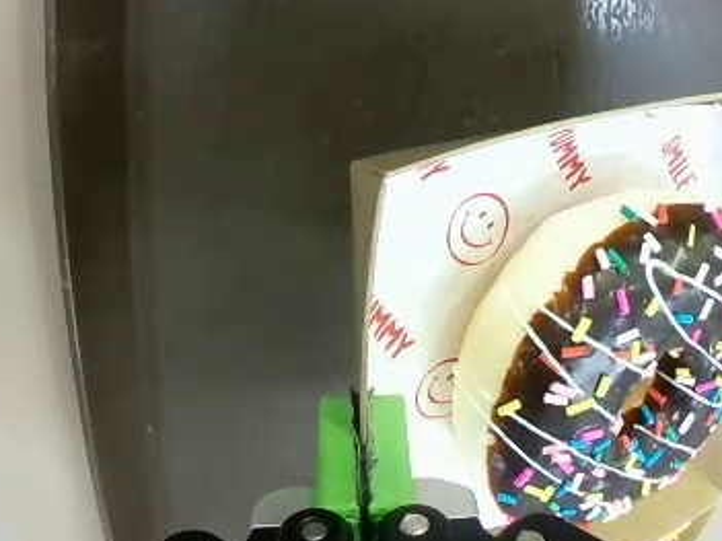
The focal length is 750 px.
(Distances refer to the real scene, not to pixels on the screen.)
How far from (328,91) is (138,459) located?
0.561 ft

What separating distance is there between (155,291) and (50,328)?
44 millimetres

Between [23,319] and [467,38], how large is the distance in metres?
0.186

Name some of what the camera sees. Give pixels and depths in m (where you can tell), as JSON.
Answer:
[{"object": "purple sprinkled donut", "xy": [581, 410]}, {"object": "cardboard box", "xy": [426, 243], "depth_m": 0.156}]

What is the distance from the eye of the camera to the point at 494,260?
6.53 inches

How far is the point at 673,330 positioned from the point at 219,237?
151mm

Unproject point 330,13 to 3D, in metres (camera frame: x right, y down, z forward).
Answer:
(-0.010, -0.079, 0.219)

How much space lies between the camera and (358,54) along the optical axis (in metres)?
0.227

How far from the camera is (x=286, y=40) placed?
0.724ft

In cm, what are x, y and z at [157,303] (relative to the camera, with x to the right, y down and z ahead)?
(-7.3, 1.2, 26.0)

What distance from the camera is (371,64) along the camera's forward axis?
0.229 meters

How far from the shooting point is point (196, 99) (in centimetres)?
22.6

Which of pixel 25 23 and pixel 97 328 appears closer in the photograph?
pixel 25 23

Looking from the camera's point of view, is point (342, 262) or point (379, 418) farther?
point (342, 262)

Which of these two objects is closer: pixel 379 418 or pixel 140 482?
pixel 379 418

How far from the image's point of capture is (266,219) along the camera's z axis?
251mm

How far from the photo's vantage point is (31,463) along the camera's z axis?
29.2 centimetres

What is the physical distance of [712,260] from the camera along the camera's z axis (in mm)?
165
